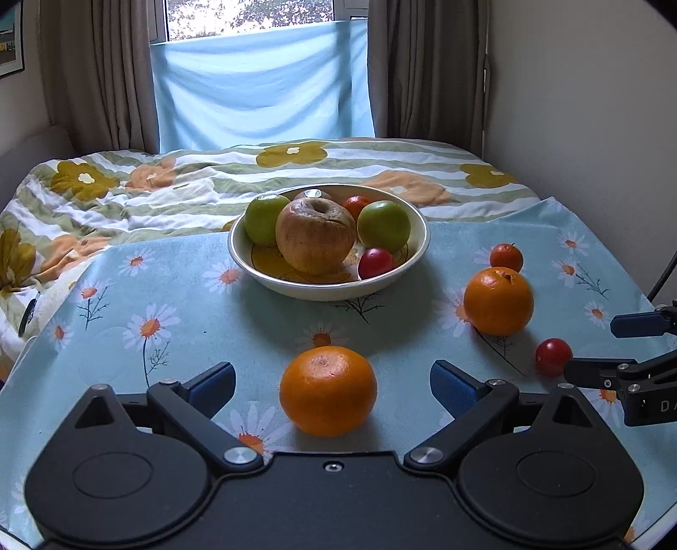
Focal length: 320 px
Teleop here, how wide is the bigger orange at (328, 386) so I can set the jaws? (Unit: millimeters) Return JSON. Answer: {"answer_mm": 57}
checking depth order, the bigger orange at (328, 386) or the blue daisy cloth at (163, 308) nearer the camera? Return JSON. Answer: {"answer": "bigger orange"}
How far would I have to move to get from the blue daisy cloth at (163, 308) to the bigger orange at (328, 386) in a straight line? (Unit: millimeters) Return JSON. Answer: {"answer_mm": 199}
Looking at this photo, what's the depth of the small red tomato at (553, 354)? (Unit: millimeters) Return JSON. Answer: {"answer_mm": 195}
